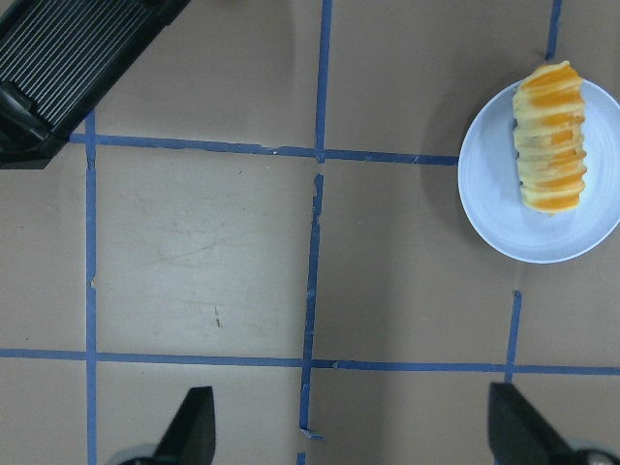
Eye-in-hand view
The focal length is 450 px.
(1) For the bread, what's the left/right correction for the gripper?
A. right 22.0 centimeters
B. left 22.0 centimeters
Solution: A.
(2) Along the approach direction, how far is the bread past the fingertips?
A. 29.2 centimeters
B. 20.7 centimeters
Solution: A.
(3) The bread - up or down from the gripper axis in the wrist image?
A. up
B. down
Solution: A.
